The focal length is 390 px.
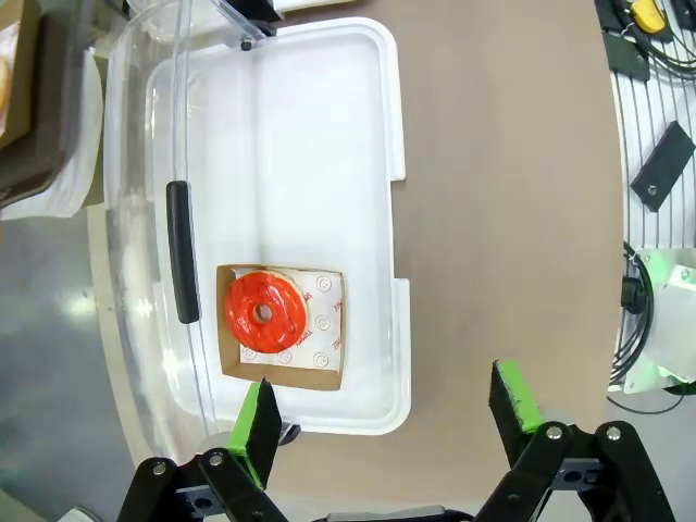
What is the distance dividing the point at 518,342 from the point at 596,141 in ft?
0.791

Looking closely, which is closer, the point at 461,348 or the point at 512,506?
the point at 512,506

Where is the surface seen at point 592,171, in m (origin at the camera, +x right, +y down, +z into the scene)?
(0.268, -0.104, 0.365)

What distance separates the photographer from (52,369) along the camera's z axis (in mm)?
1658

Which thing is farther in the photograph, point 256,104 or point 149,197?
point 256,104

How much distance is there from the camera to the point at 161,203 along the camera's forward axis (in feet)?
0.852

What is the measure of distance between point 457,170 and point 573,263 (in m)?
0.165

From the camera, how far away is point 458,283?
408mm

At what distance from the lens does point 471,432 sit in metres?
0.429

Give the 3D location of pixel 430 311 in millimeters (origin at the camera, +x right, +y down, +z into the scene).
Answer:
(89, 49, 417)

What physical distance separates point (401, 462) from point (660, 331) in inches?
16.60

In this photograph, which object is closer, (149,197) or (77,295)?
(149,197)

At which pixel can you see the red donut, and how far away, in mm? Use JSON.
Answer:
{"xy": [264, 314], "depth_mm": 418}

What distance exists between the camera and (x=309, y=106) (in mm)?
397

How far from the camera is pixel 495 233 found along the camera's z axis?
394mm

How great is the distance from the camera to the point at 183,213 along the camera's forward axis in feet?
0.768

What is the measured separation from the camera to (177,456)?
31.2cm

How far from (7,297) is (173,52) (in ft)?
7.740
